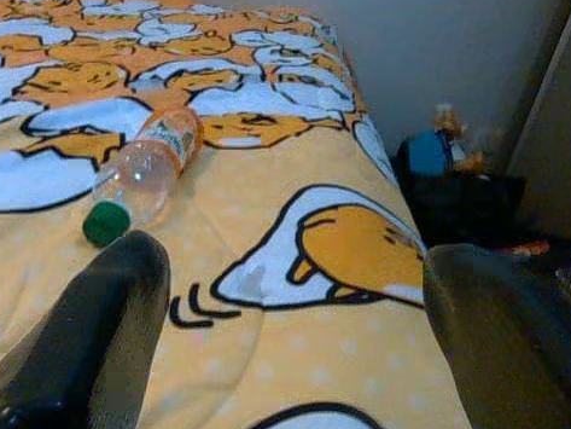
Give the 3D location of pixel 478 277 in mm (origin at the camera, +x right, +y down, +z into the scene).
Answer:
(33, 11, 85)

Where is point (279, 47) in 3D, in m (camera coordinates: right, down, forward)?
(-0.012, -0.286, 0.843)

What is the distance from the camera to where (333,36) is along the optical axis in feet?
3.584

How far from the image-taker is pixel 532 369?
6.8cm

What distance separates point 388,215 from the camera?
423 millimetres

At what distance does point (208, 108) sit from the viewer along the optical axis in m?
0.553

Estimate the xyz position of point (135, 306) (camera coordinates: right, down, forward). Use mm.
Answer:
(-24, 15, 77)

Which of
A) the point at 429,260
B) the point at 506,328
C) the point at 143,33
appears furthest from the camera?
the point at 143,33

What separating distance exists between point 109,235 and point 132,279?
26.4cm

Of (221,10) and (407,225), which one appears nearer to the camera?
(407,225)

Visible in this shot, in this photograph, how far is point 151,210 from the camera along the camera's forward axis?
359mm

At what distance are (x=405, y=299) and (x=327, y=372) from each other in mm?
88

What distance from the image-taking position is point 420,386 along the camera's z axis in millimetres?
280

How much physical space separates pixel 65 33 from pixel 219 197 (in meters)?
0.639

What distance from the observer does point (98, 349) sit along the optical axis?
6.2 cm

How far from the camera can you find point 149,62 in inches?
28.40

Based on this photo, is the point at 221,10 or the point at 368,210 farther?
the point at 221,10

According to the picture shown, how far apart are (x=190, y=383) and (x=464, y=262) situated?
0.664 ft

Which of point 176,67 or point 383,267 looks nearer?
point 383,267

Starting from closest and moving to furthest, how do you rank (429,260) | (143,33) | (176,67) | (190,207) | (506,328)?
(506,328)
(429,260)
(190,207)
(176,67)
(143,33)

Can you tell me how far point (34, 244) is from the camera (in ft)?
1.060

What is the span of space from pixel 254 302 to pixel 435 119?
1.033 m

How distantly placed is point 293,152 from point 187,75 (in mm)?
275
